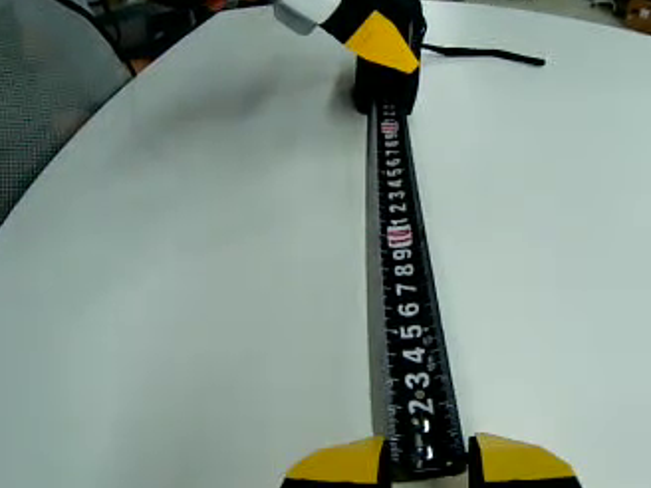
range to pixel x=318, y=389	5.9 in
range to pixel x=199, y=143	11.1 in
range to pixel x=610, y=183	8.5 in
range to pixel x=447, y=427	4.6 in
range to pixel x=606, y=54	15.5 in
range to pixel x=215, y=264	7.8 in
